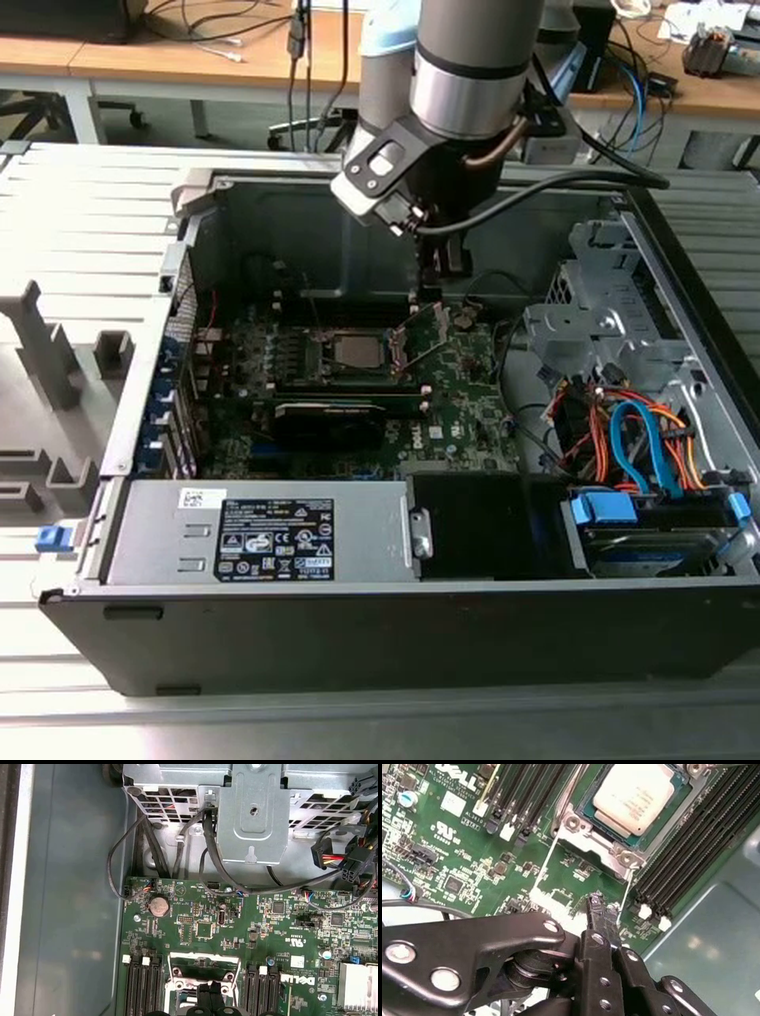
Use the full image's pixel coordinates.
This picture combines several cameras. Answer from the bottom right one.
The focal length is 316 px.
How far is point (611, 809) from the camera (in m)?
0.203
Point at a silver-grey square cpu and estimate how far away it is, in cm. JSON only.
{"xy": [637, 790], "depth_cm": 19.8}
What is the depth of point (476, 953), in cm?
8.4
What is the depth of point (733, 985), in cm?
18.5
